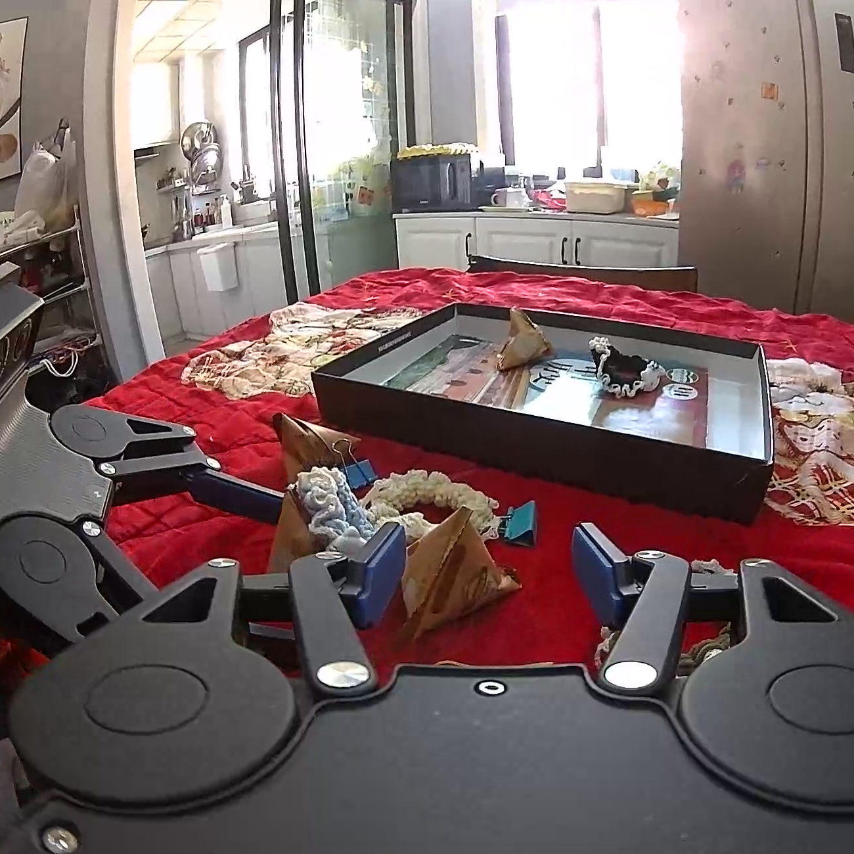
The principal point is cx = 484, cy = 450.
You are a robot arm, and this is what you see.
Can you work out the 3D position of the black scrunchie relative to the camera? Please use x right, y down, z forward and give the numbers in cm. (11.2, -3.3, 38.3)
